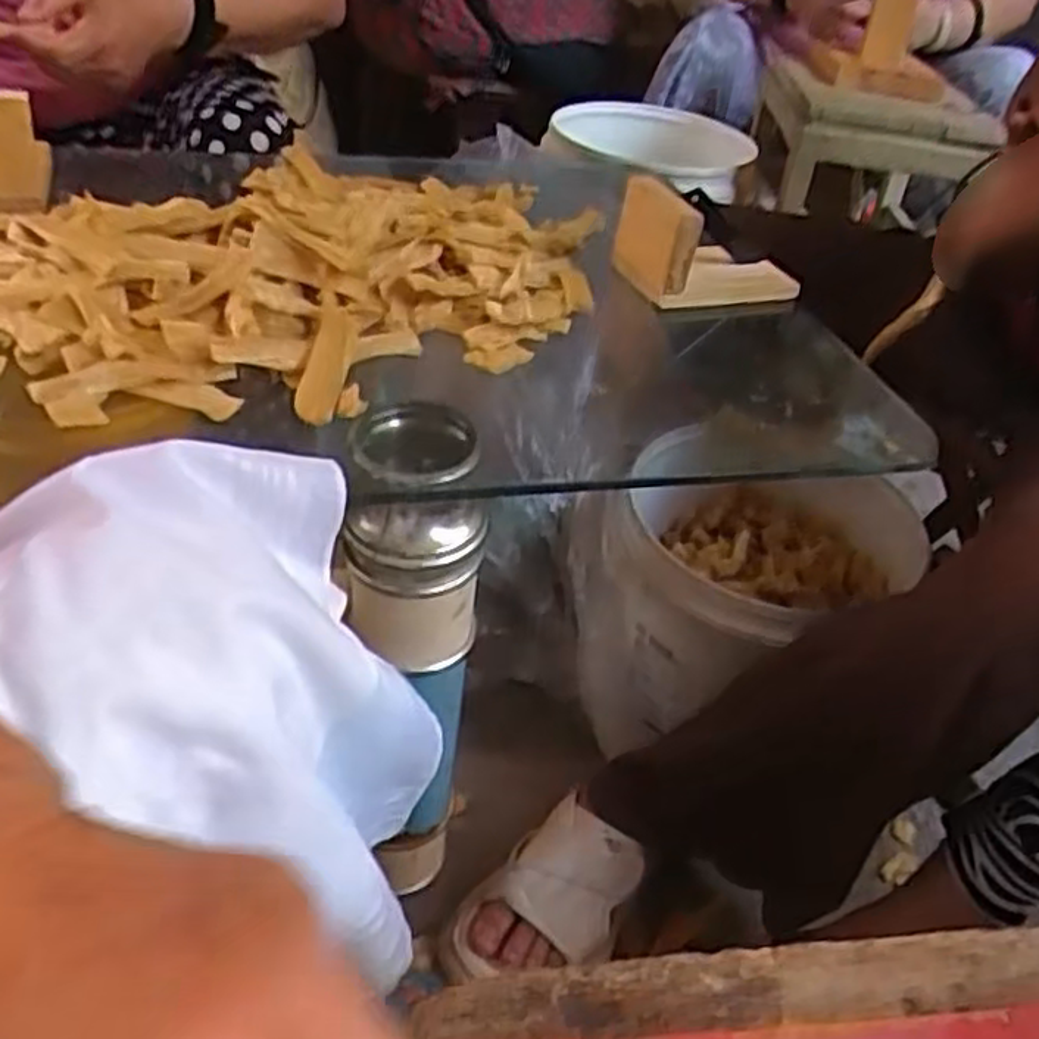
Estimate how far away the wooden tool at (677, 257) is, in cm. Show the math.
Edges: (628, 176), (794, 299)
True span across the line of sight: about 14.3 cm
Span in the image = sqrt((794 - 628)^2 + (299 - 176)^2) = 207 px
Focal length: about 980 px
Depth = focal length * true span / span in the image = 980 * 14.3 / 207 = 67.7 cm
